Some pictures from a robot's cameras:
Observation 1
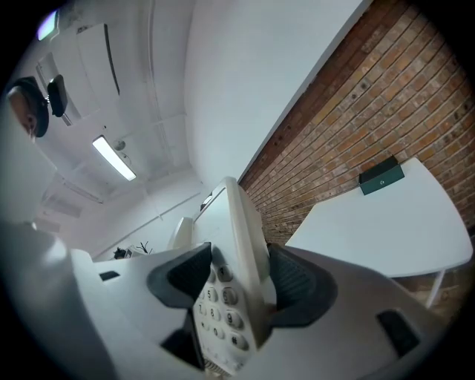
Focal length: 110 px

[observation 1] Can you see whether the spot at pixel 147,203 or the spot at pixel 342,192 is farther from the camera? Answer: The spot at pixel 147,203.
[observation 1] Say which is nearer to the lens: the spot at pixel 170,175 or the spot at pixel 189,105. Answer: The spot at pixel 189,105.
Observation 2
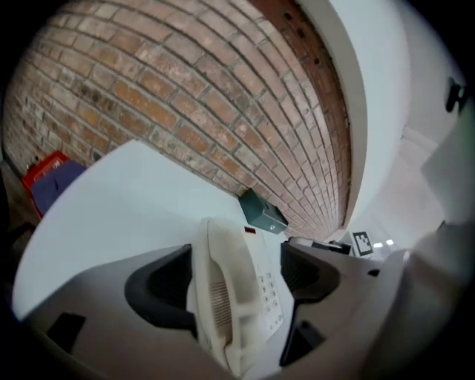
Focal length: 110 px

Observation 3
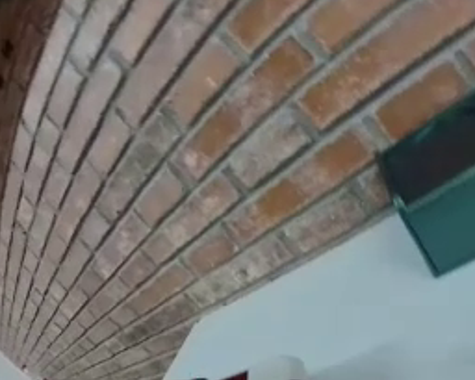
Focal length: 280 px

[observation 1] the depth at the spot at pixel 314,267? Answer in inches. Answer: ~1.9 inches.
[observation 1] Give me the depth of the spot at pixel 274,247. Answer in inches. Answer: ~3.2 inches.
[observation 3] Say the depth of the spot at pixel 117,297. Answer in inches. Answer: ~24.1 inches.
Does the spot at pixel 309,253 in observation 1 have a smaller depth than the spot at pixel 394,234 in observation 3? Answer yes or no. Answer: Yes.
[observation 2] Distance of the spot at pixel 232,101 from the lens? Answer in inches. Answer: ~10.9 inches.
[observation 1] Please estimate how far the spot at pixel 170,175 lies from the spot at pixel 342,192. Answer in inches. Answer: ~147.3 inches.
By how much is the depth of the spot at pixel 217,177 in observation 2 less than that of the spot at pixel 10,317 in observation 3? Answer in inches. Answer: 25.7 inches.
